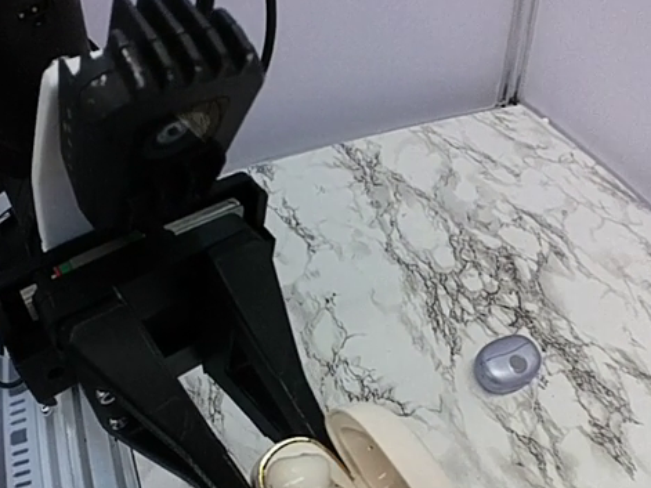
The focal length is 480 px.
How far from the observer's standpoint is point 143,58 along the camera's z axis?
0.07m

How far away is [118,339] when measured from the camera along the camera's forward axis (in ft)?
0.38

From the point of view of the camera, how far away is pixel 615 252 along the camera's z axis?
51.6 centimetres

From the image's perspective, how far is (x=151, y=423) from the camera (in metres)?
0.11

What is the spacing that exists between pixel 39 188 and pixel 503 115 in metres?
0.76

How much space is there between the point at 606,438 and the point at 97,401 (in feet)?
1.35

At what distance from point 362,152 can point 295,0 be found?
0.23 metres

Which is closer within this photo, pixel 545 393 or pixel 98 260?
pixel 98 260

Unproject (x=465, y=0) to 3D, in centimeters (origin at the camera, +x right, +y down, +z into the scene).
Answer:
(22.7, -38.8, 67.6)

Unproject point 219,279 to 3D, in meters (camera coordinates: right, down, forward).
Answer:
(-0.031, 0.010, 0.138)

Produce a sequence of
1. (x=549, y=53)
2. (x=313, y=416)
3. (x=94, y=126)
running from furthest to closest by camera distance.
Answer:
1. (x=549, y=53)
2. (x=313, y=416)
3. (x=94, y=126)

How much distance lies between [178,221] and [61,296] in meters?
0.05

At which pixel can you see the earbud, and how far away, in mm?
(297, 477), 107 mm

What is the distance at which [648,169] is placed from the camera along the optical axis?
0.59 meters

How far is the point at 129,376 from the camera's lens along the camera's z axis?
11.2cm

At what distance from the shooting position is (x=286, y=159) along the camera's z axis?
2.104 feet

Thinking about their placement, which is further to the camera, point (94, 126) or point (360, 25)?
point (360, 25)

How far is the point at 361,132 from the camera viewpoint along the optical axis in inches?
29.95
